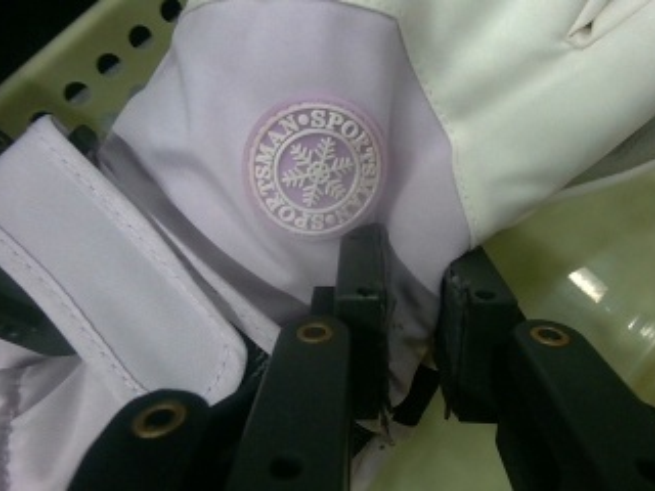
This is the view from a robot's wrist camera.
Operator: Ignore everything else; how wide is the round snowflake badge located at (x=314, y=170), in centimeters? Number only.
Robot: 2.7
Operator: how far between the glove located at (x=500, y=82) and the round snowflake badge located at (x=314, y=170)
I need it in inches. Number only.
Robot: 1.6
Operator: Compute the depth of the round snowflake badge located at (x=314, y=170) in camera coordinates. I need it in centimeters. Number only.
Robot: 9.0
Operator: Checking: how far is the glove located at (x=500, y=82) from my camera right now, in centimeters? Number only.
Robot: 8.9
